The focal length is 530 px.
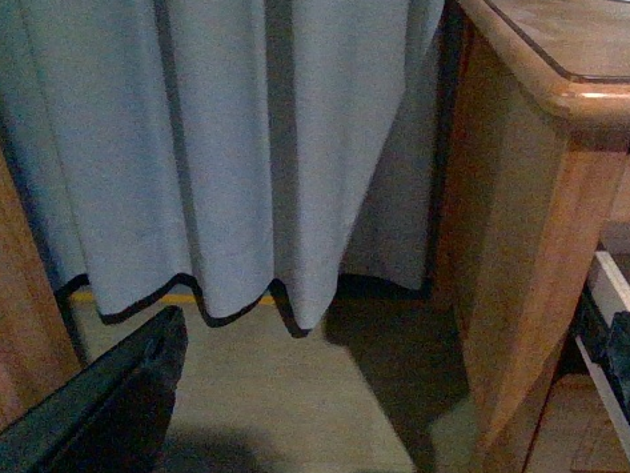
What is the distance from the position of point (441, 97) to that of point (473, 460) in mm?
437

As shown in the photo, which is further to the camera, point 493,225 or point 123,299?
point 123,299

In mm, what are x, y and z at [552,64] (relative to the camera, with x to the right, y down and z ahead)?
(135, -98, 292)

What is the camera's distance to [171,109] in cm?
70.4

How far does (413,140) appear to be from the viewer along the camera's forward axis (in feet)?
2.28

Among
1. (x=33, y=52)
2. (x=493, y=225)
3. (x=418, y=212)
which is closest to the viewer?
(x=493, y=225)

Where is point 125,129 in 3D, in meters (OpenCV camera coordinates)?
(-0.238, -0.135, 0.681)

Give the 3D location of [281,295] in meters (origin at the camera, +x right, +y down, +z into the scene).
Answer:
(-0.054, 0.097, 0.894)

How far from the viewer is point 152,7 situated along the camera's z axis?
626mm

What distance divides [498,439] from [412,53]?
440mm

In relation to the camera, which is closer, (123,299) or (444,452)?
(444,452)

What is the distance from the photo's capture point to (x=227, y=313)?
82.2 centimetres

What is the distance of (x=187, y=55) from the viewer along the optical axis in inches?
23.40

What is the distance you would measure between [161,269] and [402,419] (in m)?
0.43

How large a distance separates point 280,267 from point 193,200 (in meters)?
0.18

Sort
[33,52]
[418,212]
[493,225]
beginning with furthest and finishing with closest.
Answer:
[418,212] > [33,52] > [493,225]

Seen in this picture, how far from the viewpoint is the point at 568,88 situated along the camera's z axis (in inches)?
10.42

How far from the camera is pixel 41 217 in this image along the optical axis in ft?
2.61

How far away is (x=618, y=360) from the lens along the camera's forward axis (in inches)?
3.74

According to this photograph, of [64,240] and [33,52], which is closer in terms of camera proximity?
[33,52]

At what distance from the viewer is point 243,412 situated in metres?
0.71

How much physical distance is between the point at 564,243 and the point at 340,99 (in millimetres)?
364

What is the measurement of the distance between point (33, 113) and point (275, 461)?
1.754 ft
